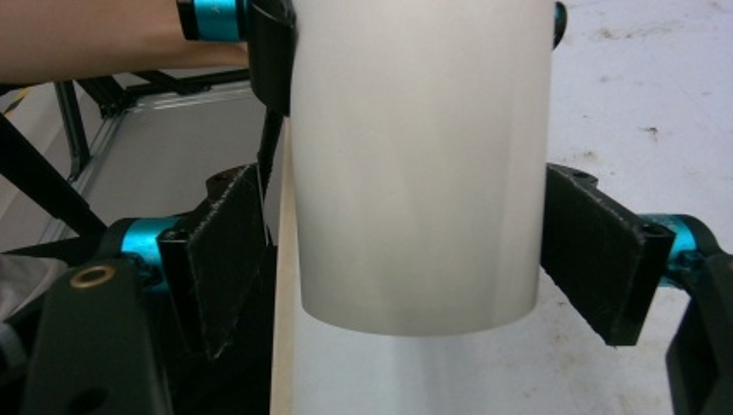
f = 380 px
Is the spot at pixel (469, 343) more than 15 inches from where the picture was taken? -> No
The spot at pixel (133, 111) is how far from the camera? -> 60.2 inches
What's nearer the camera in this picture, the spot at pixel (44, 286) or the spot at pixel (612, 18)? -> The spot at pixel (612, 18)
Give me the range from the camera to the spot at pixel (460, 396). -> 7.4 inches
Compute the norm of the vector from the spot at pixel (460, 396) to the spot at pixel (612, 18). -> 14.1 inches
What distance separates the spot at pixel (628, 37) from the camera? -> 12.8 inches
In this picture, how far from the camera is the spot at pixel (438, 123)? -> 2.9 inches
